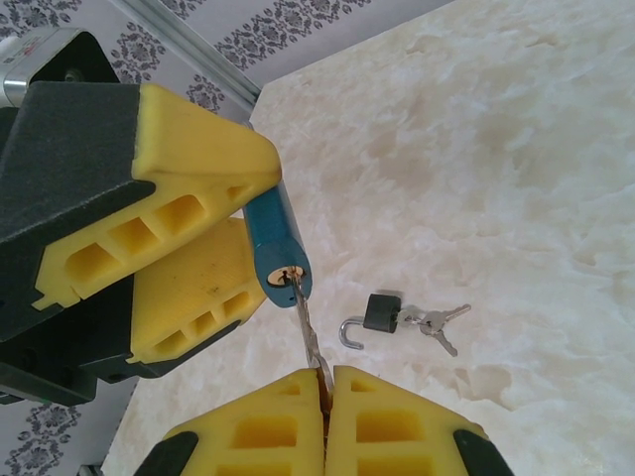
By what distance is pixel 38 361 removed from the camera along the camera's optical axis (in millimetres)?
109

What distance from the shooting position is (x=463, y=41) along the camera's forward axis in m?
0.430

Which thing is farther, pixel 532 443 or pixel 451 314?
pixel 451 314

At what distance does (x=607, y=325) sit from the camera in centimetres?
23.9

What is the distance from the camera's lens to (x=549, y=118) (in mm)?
322

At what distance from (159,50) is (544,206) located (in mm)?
684

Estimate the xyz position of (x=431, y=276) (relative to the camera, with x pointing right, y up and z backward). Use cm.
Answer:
(9.8, -2.9, -33.7)

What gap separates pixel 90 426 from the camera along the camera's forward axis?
2.061ft

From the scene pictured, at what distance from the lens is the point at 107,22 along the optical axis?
63.4 cm

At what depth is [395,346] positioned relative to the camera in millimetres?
332

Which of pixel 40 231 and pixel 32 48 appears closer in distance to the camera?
pixel 40 231

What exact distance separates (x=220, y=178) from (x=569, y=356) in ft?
0.832

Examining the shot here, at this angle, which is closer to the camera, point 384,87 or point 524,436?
point 524,436

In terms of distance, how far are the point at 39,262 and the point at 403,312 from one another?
0.961 ft

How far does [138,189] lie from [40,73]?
8.7 cm

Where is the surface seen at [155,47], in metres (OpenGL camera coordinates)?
(-0.289, 0.347, -0.688)

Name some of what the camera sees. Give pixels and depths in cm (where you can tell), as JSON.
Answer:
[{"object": "blue padlock", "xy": [276, 239], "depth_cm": 9.8}, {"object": "small black padlock", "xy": [379, 312], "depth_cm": 34.1}, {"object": "key", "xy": [306, 328]}, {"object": "brass keyhole", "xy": [286, 277], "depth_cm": 11.3}]

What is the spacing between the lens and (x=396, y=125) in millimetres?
449
